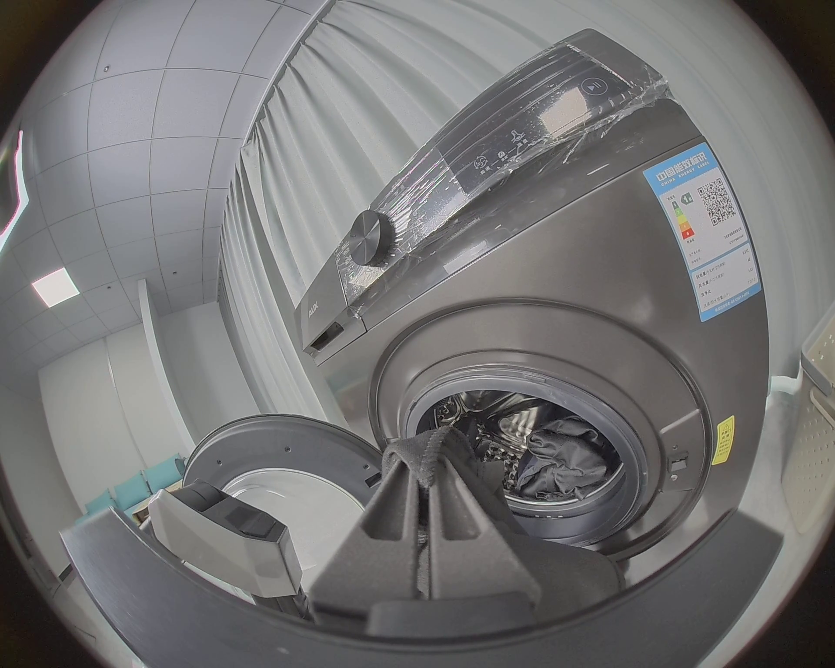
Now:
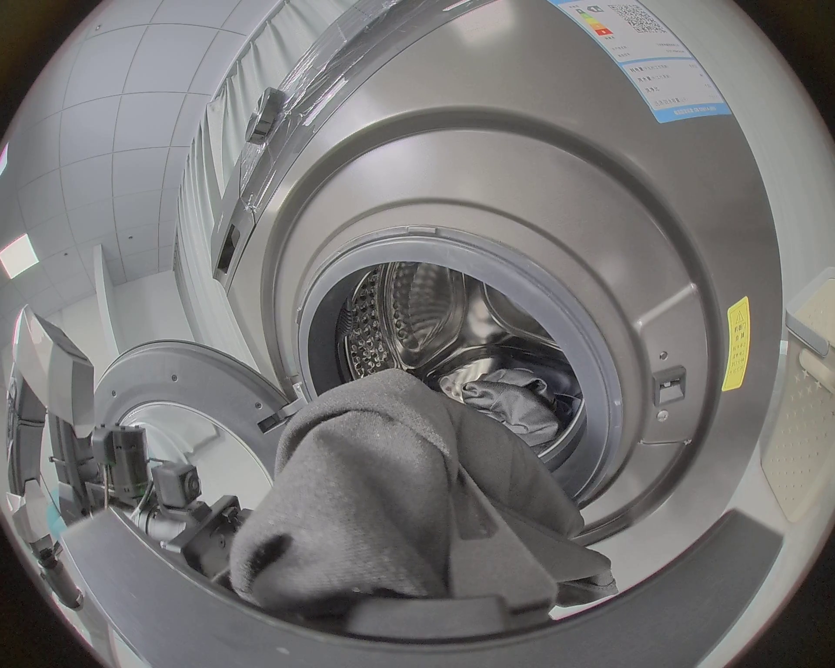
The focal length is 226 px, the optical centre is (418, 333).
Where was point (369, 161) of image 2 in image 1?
[475, 316]
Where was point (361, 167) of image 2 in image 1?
[468, 319]
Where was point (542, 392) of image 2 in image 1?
[593, 439]
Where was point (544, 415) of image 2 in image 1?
[596, 461]
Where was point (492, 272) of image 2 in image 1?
[569, 401]
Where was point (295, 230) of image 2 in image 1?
[404, 344]
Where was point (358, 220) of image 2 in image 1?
[467, 352]
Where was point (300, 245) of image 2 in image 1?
[409, 356]
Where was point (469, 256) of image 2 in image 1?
[554, 392]
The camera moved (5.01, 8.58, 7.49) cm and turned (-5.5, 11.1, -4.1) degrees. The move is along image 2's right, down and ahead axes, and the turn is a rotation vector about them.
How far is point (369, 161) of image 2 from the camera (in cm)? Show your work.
Same point in image 1: (475, 316)
Lens distortion: too large to triangulate
Estimated depth ~ 13.2 cm
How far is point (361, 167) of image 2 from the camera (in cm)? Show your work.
Same point in image 1: (468, 319)
Lens distortion: too large to triangulate
Estimated depth ~ 13.6 cm
